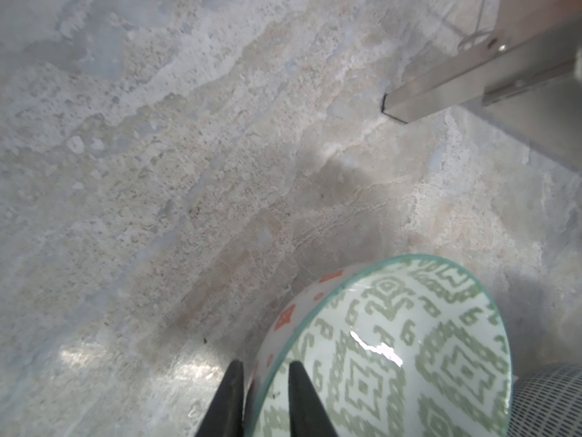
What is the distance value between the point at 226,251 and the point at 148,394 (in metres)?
0.069

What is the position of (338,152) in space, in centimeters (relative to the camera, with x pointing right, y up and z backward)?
(2.5, 3.3, -14.6)

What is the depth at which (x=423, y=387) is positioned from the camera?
5.35 inches

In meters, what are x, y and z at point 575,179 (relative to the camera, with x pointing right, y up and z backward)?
(0.231, 0.029, -0.236)

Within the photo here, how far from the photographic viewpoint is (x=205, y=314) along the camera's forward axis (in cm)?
12.1

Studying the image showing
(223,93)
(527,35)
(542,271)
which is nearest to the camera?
(527,35)

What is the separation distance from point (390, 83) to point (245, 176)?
0.101m

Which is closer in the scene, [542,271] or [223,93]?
[223,93]

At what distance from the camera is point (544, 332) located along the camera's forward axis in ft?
0.749

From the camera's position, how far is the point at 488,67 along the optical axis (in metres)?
0.108

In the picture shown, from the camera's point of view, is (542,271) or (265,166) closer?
(265,166)

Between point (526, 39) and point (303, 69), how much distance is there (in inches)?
3.32

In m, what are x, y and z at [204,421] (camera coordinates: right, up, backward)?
(-0.022, -0.049, -0.064)

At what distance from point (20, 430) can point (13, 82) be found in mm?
127

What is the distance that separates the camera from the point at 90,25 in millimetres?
99

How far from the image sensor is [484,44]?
0.350 feet

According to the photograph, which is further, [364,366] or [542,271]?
[542,271]

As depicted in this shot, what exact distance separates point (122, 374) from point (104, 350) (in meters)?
0.013

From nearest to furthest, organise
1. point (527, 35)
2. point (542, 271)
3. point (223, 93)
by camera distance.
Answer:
1. point (527, 35)
2. point (223, 93)
3. point (542, 271)

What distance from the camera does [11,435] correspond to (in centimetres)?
9.2

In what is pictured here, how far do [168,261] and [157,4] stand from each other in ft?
0.340

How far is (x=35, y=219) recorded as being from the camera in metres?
0.094

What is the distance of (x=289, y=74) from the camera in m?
0.133
